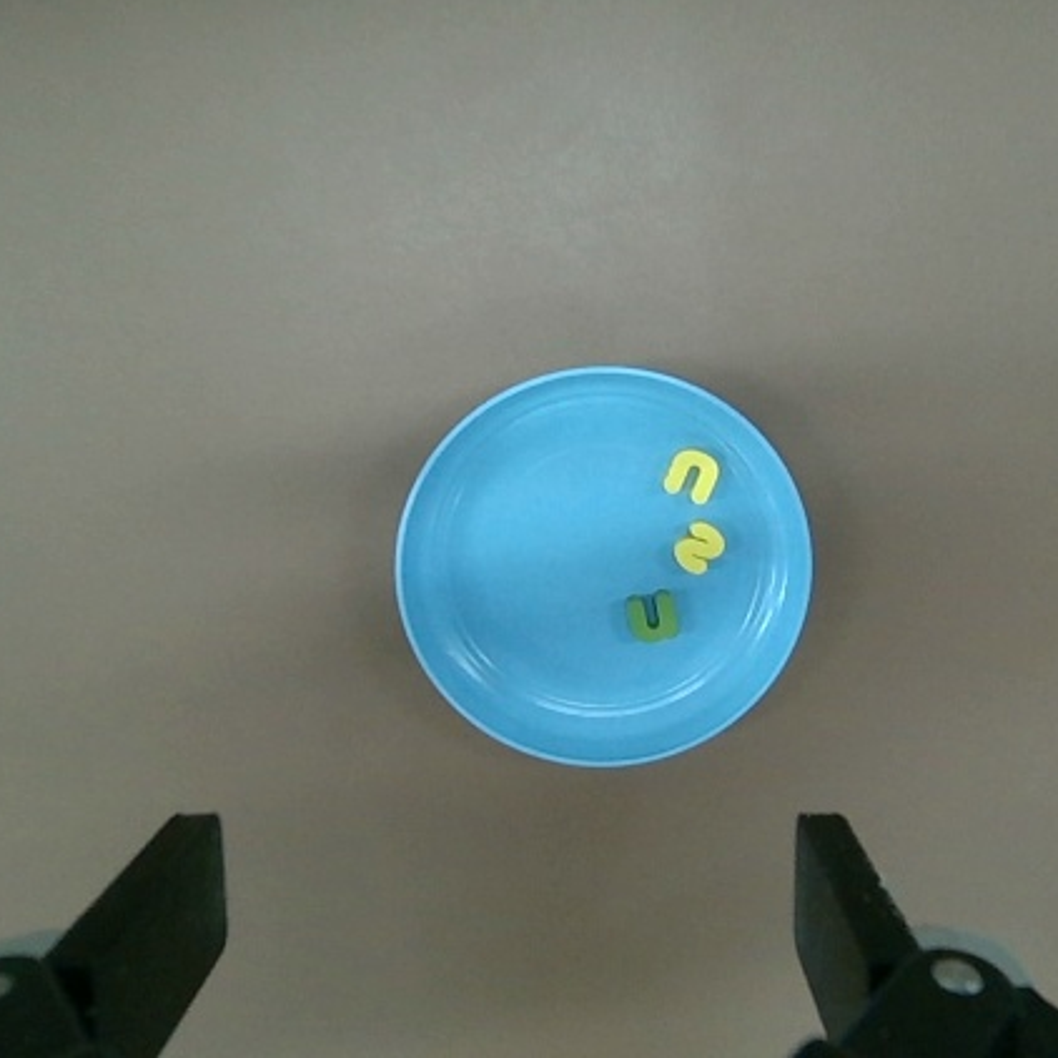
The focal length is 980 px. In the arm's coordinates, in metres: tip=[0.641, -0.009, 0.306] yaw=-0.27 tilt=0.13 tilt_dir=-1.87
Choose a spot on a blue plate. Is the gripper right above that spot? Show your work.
Blue plate: at (557, 618)
Going straight down, the gripper lands at: (555, 459)
Offset right in the picture: about -0.001 m
Offset up in the picture: about -0.080 m
Picture right, in the arm's axes = (cos(yaw), sin(yaw)) = (cos(-0.27), sin(-0.27)) = (0.964, -0.267)
Picture up, in the arm's axes = (-sin(yaw), cos(yaw)) = (0.267, 0.964)
Move = offset right * picture right + offset up * picture up = -0.001 * (0.964, -0.267) + (-0.080) * (0.267, 0.964) = (-0.022, -0.077) m
Goal = tip + move = (0.641, -0.009) + (-0.022, -0.077) = (0.619, -0.086) m
Distance to move = sqrt((-0.022)^2 + (-0.077)^2) = 0.080 m
Lined up (within 0.02 m)? 0.080 >= 0.02, so no
